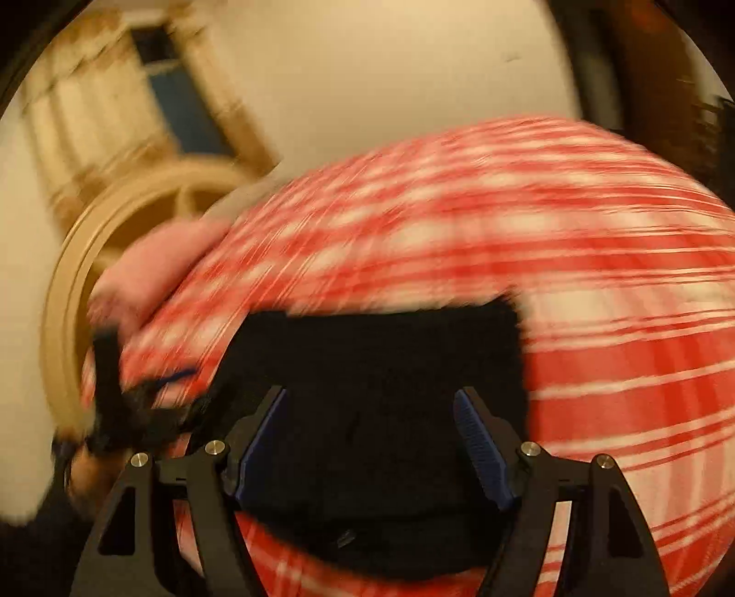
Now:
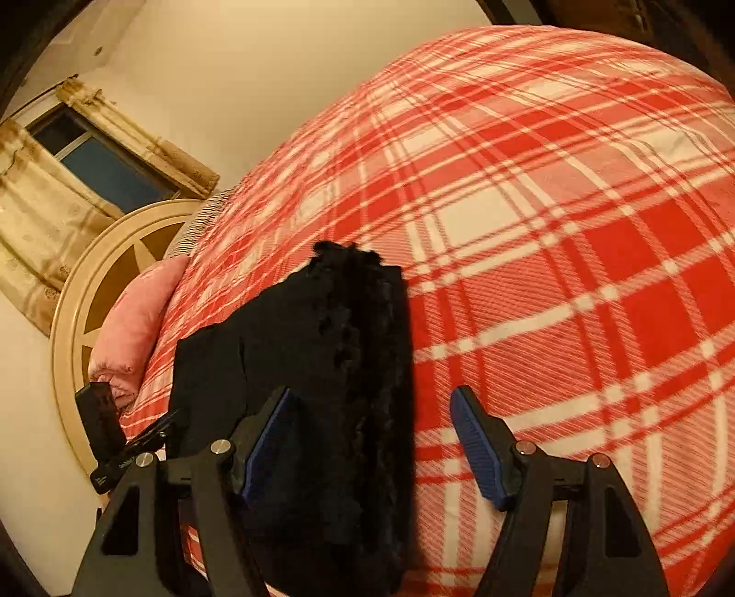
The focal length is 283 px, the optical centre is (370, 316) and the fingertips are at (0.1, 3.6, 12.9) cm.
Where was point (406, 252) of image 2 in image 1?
[529, 316]
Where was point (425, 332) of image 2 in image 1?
[541, 378]
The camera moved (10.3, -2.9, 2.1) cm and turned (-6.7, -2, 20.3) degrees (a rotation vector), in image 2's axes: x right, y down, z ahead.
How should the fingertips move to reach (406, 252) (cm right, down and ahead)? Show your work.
Match in image 1: (529, 316)
Lens distortion: too large to triangulate
Estimated depth ≈ 18.3 cm
Right of the camera = (x - centre x) · depth / focal length = (406 - 370) · 18.3 / 283 = 2.3 cm
Down from the camera = (y - centre y) · depth / focal length = (252 - 316) · 18.3 / 283 = -4.1 cm
From the fingertips = (right, down, depth) - fingertips = (2.3, -4.1, 18.3) - (0.1, 3.6, 12.9) = (2.2, -7.7, 5.4) cm
Is that point where the fingertips would close? no
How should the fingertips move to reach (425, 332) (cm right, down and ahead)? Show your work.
Match in image 1: (541, 378)
Lens distortion: too large to triangulate
Estimated depth ≈ 14.6 cm
Right of the camera = (x - centre x) · depth / focal length = (425 - 370) · 14.6 / 283 = 2.8 cm
Down from the camera = (y - centre y) · depth / focal length = (332 - 316) · 14.6 / 283 = 0.8 cm
From the fingertips = (right, down, depth) - fingertips = (2.8, 0.8, 14.6) - (0.1, 3.6, 12.9) = (2.7, -2.8, 1.7) cm
Is that point where the fingertips would close? no
